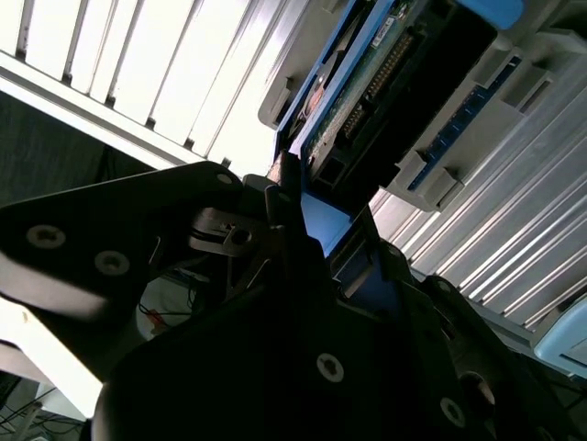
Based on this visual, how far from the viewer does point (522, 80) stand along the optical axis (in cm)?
30.1

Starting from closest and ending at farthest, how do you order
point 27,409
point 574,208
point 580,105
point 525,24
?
point 525,24
point 580,105
point 574,208
point 27,409

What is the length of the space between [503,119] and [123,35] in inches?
13.34

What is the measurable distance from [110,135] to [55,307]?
0.32 metres

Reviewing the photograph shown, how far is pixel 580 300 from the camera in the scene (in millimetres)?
403

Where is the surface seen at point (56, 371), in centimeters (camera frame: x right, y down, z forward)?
(-4.5, 2.9, 6.9)

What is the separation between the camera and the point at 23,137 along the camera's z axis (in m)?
1.15

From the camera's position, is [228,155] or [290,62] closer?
[290,62]

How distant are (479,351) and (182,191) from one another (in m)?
0.09

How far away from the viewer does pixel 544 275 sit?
425 mm

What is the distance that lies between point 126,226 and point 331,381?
5.4 centimetres

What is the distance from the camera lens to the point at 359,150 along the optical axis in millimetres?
135

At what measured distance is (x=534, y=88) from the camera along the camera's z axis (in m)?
0.29

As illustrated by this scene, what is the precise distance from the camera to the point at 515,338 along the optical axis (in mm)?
479

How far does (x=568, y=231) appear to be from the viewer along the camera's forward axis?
0.39 meters

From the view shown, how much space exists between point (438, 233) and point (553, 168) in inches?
4.93

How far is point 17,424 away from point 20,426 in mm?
30

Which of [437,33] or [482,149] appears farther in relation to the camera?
[482,149]

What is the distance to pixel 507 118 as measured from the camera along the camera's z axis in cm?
32.4

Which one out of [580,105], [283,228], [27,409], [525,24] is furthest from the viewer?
[27,409]

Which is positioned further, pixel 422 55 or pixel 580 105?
pixel 580 105

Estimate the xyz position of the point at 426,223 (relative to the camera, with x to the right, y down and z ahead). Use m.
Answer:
(0.146, 0.006, 0.393)

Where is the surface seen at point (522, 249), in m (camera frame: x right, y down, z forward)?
(0.260, 0.035, 0.407)
